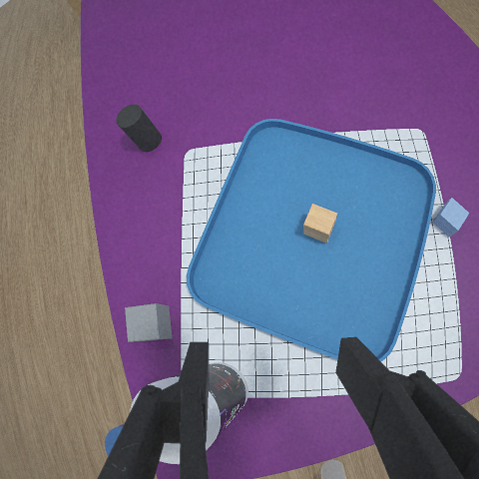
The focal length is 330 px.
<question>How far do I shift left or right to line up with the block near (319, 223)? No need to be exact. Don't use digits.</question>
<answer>three inches to the right</answer>
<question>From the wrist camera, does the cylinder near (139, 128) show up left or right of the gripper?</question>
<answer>left</answer>
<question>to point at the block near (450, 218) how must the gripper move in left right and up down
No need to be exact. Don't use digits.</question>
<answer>nine inches to the right, two inches up</answer>
